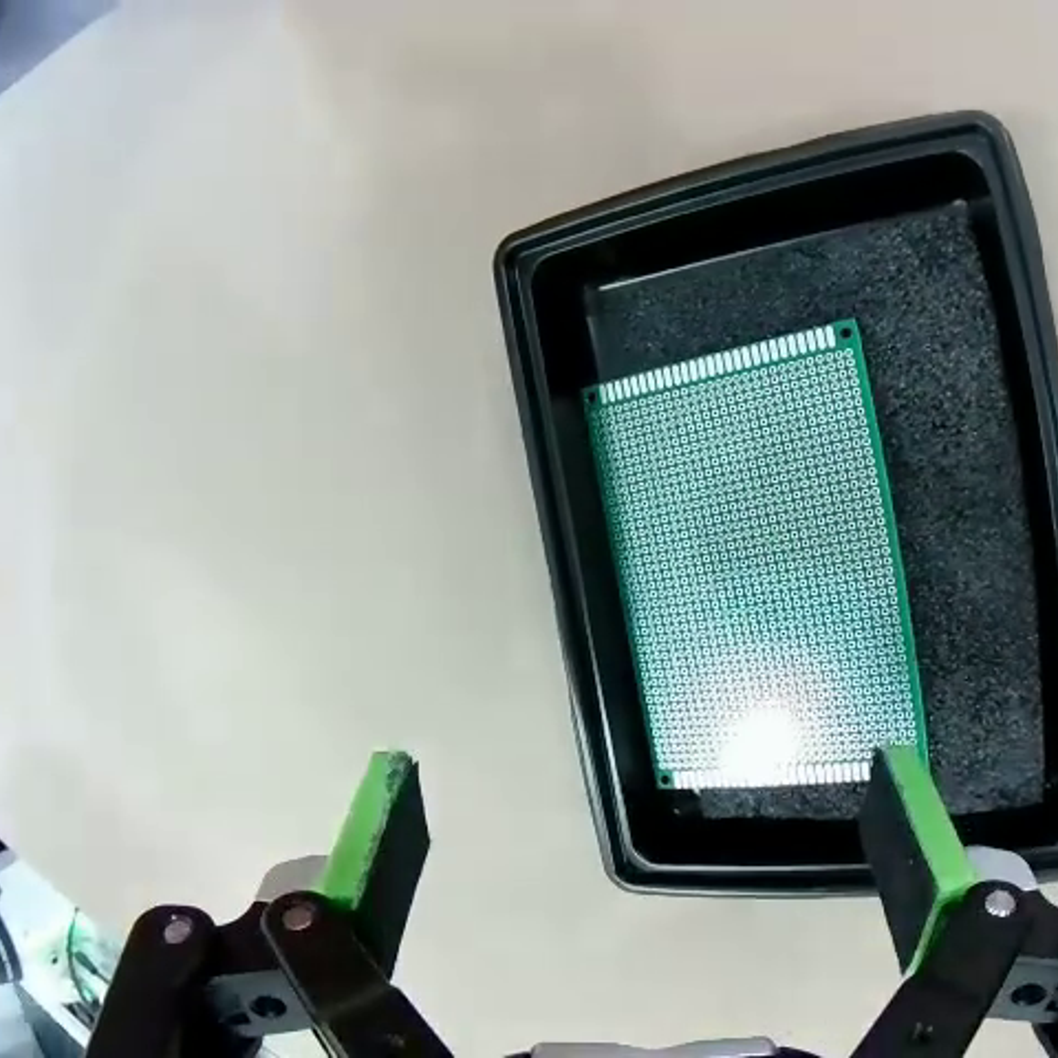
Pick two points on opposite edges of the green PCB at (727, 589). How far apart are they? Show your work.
Actual size ≈ 7.9 cm
Opposite edges: (624, 609), (899, 557)
Size in pixels = √((899 − 624)² + (609 − 557)²) = 280 px
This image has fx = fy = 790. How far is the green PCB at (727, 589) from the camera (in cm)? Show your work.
Distance = focal length × actual size ÷ size in pixels = 790 × 7.9 ÷ 280 = 22.3 cm
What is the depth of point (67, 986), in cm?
66.3
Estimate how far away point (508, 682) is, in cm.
25.8
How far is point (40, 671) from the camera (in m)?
0.40
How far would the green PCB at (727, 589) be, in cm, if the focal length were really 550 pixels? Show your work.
Distance = focal length × actual size ÷ size in pixels = 550 × 7.9 ÷ 280 = 15.5 cm
